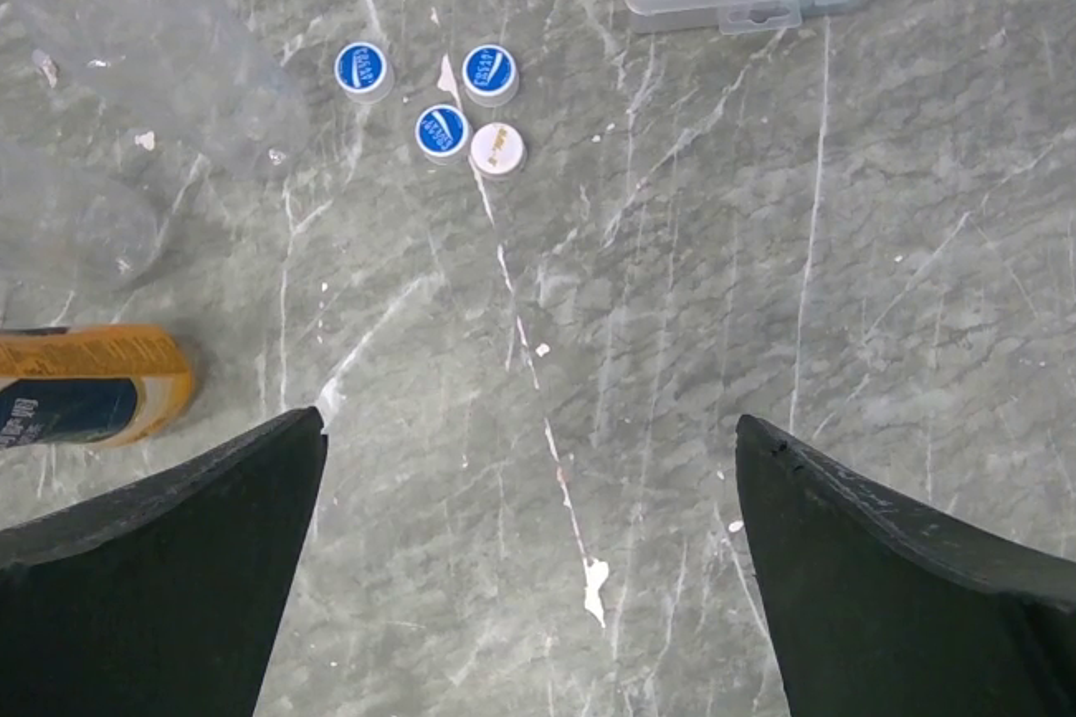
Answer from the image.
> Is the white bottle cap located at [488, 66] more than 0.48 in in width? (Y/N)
Y.
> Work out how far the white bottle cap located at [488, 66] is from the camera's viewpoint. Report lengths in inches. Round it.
~15 in.
